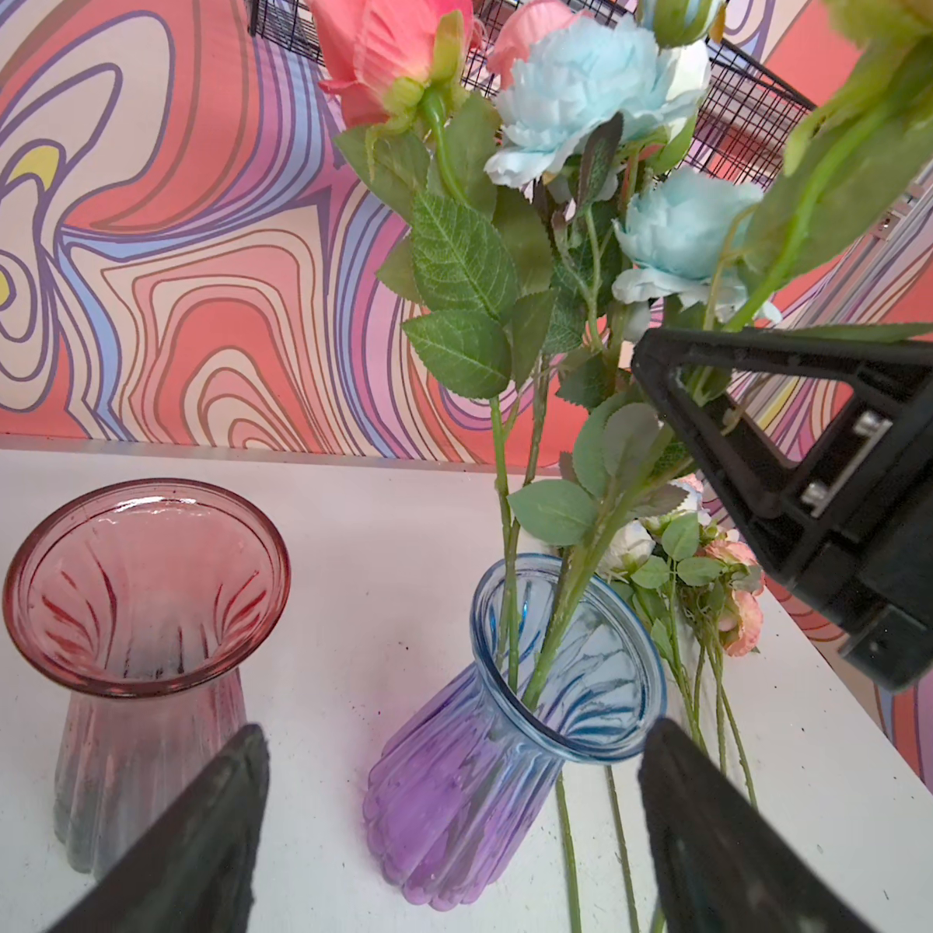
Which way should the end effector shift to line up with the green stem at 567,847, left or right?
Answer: Right, no doubt.
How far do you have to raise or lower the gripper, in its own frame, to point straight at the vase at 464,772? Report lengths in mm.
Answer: It's 178mm down in the gripper's frame.
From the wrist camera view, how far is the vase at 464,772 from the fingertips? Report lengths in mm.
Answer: That's about 214mm.
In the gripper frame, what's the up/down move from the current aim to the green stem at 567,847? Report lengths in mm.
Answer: Approximately 335mm down.
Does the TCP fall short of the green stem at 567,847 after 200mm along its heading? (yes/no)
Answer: no
